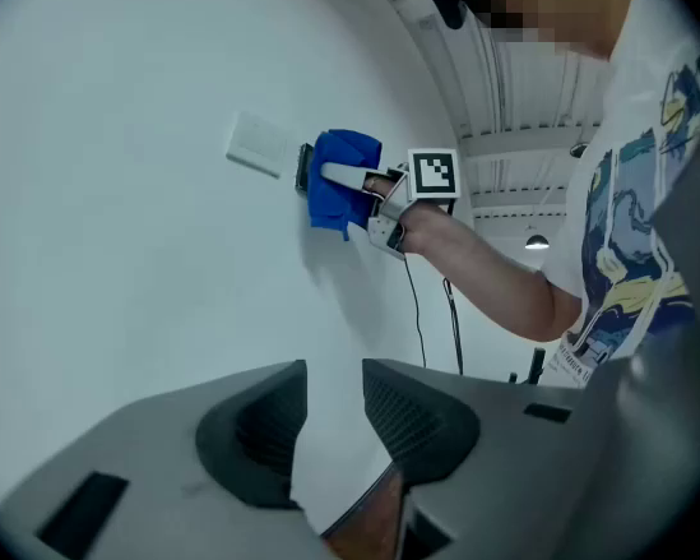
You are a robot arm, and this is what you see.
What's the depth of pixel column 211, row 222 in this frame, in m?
Approx. 0.192 metres.
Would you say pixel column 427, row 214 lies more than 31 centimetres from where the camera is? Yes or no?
No.
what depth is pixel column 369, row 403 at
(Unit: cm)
Approx. 10.9 centimetres.
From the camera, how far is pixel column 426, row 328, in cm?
Approx. 70.9 centimetres.
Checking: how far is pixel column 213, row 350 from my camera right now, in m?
Approx. 0.200 metres.
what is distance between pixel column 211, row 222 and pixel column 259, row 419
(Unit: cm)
Approx. 22.4 centimetres.
